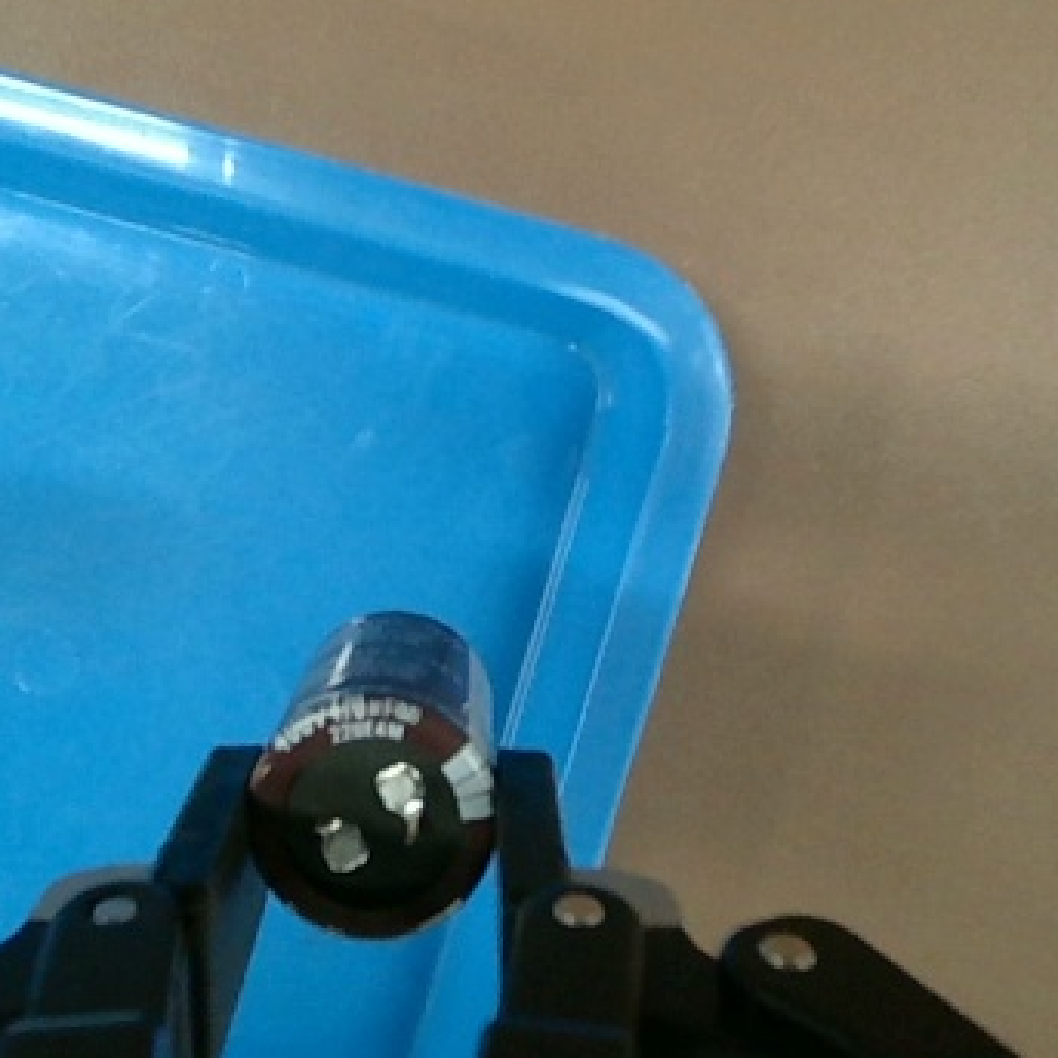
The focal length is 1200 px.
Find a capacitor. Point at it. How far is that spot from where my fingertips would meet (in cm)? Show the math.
Where the fingertips would meet: at (376, 863), depth ≈ 16.4 cm
Capacitor: at (371, 809), depth ≈ 14.2 cm
Ahead = object depth − fingertip depth = 14.2 − 16.4 = -2.2 cm
Right of the fingertips ≈ 0.1 cm
Down from the fingertips ≈ -1.5 cm
Total distance = √(ahead² + right² + down²) = √((-2.2)² + 0.1² + (-1.5)²) = 2.7 cm
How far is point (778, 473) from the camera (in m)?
0.295
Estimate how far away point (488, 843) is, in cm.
14.3
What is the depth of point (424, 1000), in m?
0.304
